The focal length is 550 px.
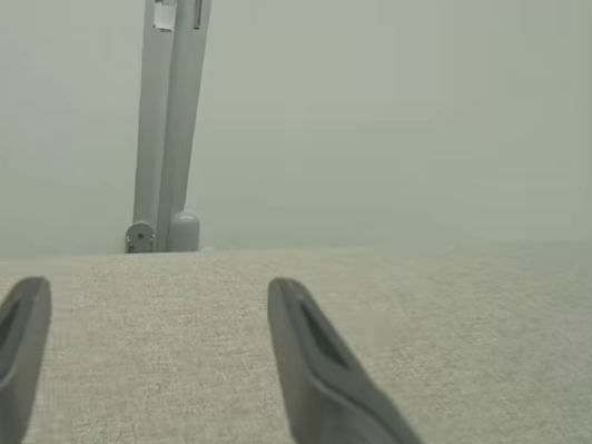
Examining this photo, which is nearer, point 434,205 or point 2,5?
point 2,5

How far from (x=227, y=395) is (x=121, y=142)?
0.44 metres

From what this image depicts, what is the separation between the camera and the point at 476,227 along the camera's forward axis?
0.92 metres

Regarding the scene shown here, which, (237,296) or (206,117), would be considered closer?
(237,296)

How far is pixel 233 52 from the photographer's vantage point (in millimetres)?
634

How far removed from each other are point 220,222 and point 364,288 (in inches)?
15.35

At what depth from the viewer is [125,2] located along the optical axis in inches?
21.51

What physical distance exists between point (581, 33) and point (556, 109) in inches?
3.87

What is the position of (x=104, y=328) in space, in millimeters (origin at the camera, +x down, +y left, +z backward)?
(55, 97, -267)

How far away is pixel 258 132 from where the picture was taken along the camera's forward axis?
693mm

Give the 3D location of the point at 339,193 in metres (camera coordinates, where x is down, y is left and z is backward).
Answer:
(-0.038, -0.055, -0.786)

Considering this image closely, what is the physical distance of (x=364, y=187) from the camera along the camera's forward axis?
31.41 inches

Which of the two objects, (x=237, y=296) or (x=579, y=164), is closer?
(x=237, y=296)

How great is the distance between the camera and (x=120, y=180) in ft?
2.06

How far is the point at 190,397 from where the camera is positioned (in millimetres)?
235

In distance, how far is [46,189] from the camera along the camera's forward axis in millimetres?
589

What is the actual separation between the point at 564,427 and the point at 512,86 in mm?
623

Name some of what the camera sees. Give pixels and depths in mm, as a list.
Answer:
- grey upright post [176,61]: 608 mm
